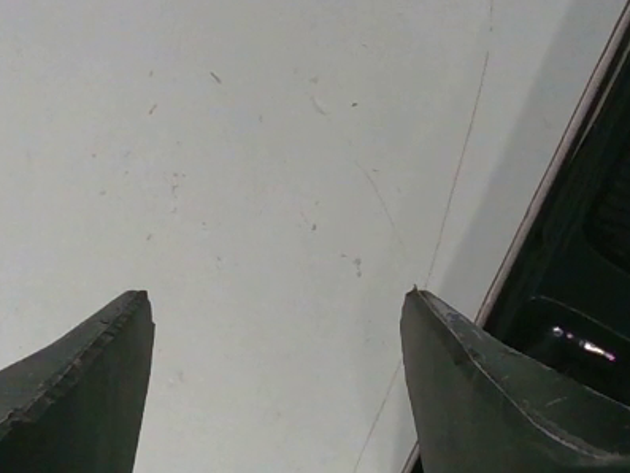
**Question:** Is pixel [562, 248] less than 10 inches out from the lens?
**Answer:** Yes

**Question:** camera distance: pixel [149, 175] less than pixel [484, 408]?
**Answer:** No

**Question:** Let me check the distance from pixel [30, 424] to pixel [502, 118]. Give it in inches.
**Answer:** 9.2 inches

**Question:** Distance of pixel [84, 294] from the lens (inches)?
**Answer:** 13.8 inches

**Question:** What's the spatial distance between pixel [149, 175] and pixel [84, 294] (inches)?
**Answer:** 2.9 inches

**Question:** Is pixel [502, 118] further back in the scene than pixel [580, 319]?
**Answer:** Yes

**Question:** Can you tell how far pixel [30, 424] is from the camera (inches)?
**Answer:** 3.0 inches

